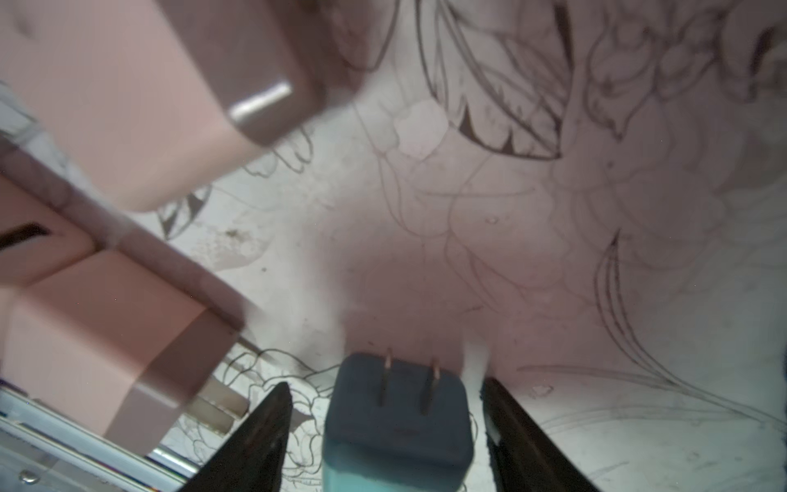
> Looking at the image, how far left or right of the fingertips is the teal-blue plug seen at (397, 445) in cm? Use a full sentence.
With respect to the gripper tips, the lateral displacement of the teal-blue plug seen at (397, 445) is 0.2 cm right.
